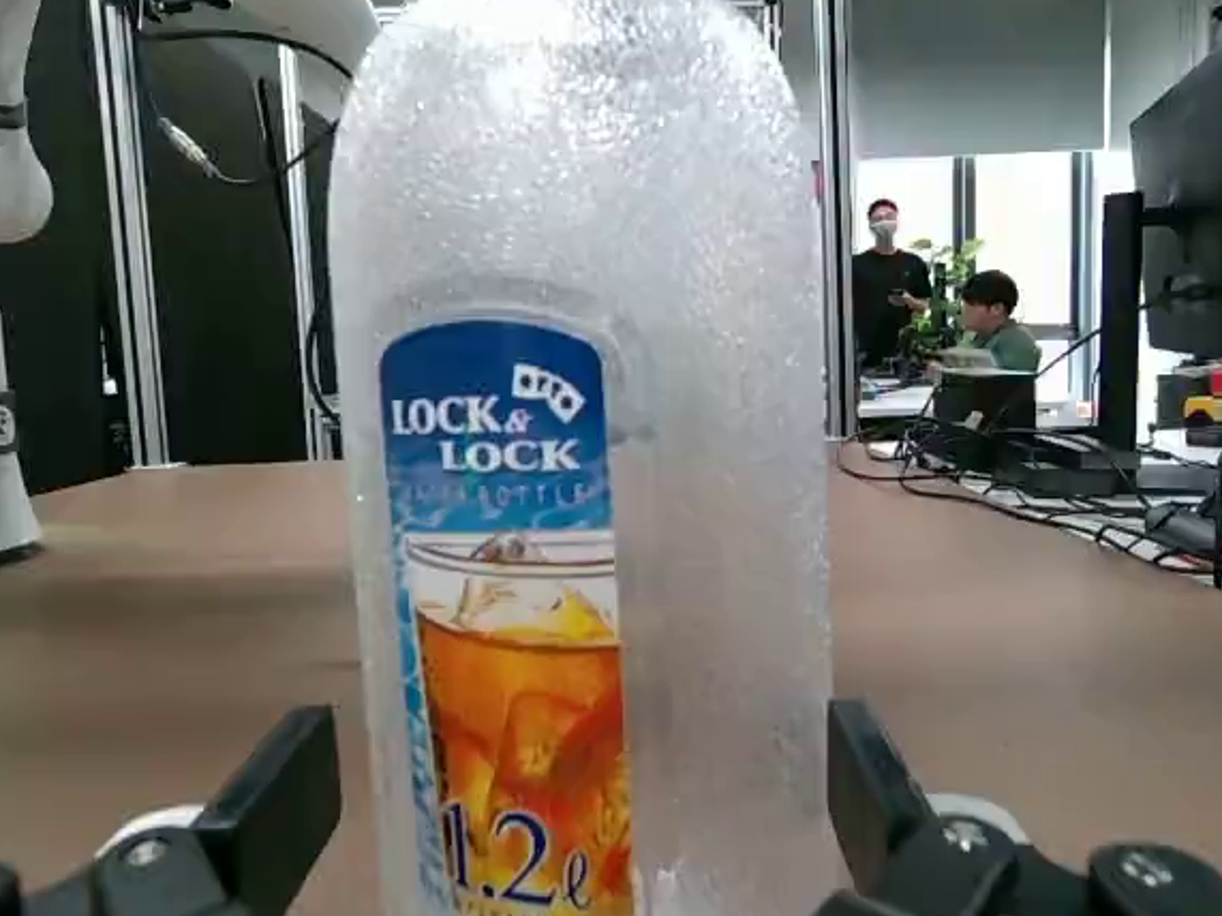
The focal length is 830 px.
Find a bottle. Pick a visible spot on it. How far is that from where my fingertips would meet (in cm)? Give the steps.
Where the fingertips would meet: pixel (588, 711), depth ≈ 15.6 cm
Bottle: pixel (576, 255), depth ≈ 11.6 cm
Forward = object depth - fingertip depth = 11.6 - 15.6 = -4.0 cm
Right of the fingertips ≈ 0.0 cm
Down from the fingertips ≈ -7.8 cm
Straight-line distance = √(forward² + right² + down²) = √((-4.0)² + 0.0² + (-7.8)²) = 8.8 cm
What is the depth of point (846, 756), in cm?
12.3
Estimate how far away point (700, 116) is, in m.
0.124
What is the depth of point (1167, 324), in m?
0.989
